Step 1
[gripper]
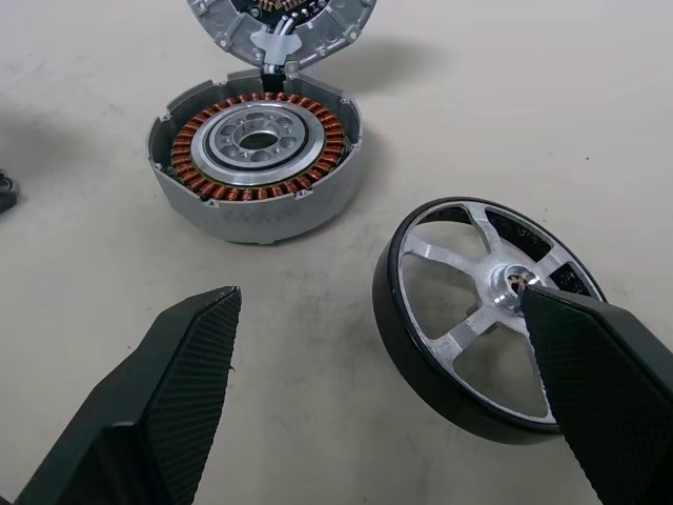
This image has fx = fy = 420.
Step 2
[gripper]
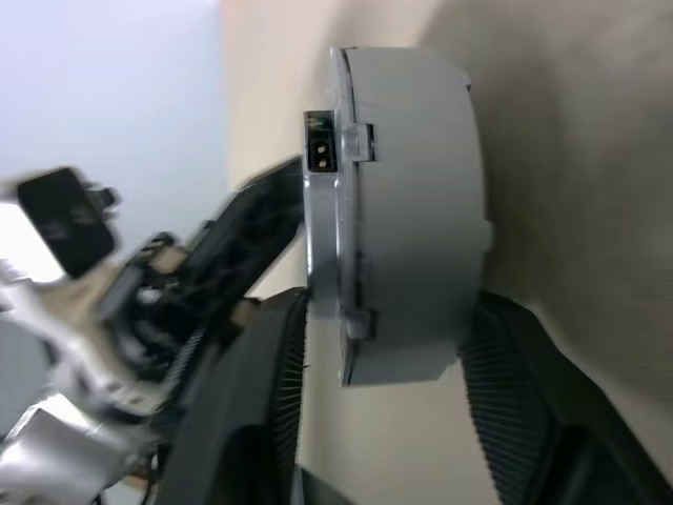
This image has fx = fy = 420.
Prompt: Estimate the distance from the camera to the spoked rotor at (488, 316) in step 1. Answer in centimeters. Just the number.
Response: 13

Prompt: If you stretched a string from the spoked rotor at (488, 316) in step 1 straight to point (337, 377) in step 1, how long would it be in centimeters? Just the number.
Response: 5

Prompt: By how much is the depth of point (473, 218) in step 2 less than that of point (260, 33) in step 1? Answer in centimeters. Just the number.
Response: 12

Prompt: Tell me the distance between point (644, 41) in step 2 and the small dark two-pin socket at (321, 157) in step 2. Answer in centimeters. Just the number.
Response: 6

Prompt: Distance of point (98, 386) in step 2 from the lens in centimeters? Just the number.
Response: 14

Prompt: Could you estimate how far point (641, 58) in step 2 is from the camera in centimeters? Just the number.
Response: 8

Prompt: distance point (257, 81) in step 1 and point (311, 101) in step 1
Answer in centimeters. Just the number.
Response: 3

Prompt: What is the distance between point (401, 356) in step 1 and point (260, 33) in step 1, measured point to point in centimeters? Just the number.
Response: 16

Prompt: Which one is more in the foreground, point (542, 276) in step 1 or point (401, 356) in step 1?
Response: point (401, 356) in step 1

